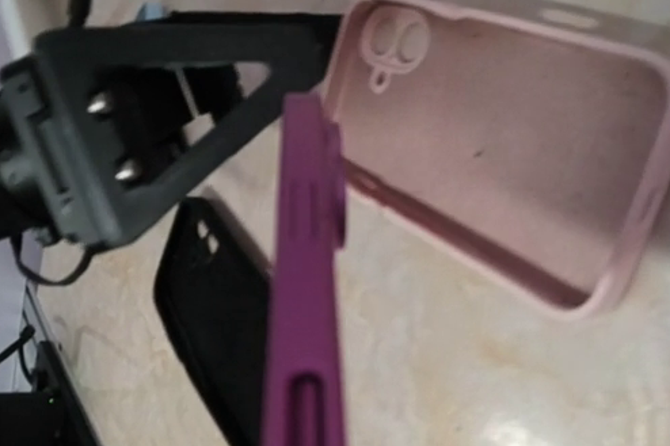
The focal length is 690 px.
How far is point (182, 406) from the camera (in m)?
0.398
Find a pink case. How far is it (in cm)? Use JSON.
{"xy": [524, 141], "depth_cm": 21.0}
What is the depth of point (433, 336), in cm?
23.8
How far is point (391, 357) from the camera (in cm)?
25.4
